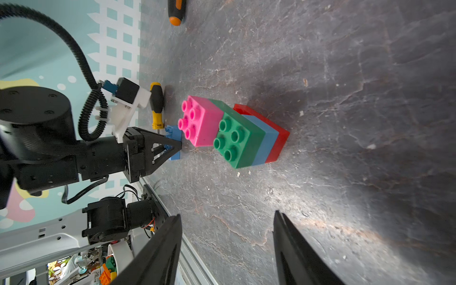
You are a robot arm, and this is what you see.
**Question:** Sweeping your eyes across the image from right to left, which do you reach first, the short blue brick seen at (271,135) or the pink square studded plastic brick seen at (198,124)?
**Answer:** The short blue brick

**Question:** If the pink square studded plastic brick seen at (198,124) is pushed straight away from the short blue brick seen at (271,135), which way does the pink square studded plastic brick seen at (198,124) slide in the image, right or left?
**Answer:** Left

